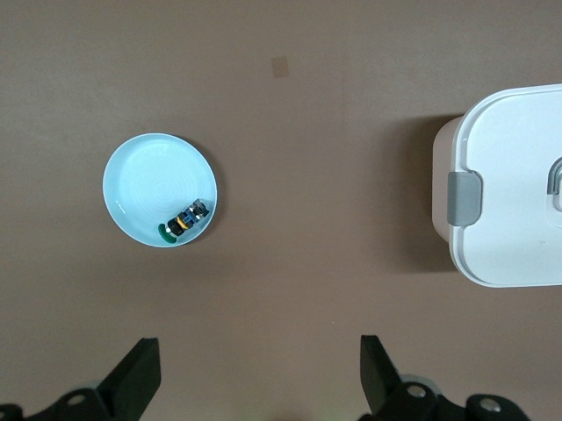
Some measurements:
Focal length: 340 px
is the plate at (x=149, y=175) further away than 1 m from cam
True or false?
false
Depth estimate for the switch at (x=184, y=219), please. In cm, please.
Depth: 52.9 cm.
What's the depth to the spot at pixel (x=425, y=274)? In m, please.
The depth is 0.575 m.
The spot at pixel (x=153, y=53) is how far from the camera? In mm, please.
Its depth is about 516 mm.
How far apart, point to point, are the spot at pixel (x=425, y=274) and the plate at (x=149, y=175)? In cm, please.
Roughly 48.9 cm in a straight line.
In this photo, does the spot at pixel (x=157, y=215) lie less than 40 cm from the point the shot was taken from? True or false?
false
